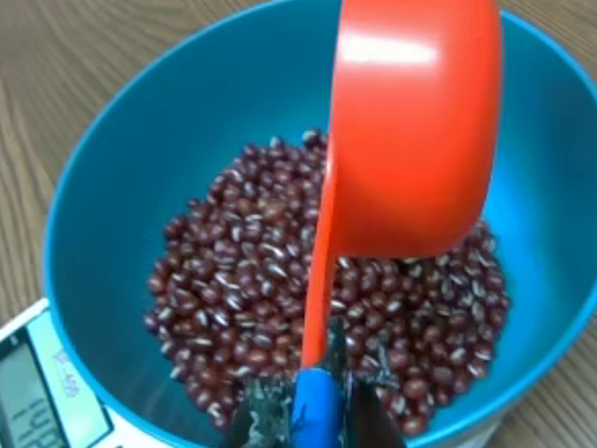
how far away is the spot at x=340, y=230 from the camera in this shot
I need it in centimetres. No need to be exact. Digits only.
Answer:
12
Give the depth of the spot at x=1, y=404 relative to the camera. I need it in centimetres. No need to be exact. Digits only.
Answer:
27
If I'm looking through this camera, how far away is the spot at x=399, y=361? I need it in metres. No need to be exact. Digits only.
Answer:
0.21
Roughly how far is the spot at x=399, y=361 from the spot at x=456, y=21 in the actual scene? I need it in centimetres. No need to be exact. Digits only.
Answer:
13
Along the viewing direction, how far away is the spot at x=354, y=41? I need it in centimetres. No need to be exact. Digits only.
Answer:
11
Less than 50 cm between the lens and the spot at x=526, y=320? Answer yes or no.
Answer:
yes
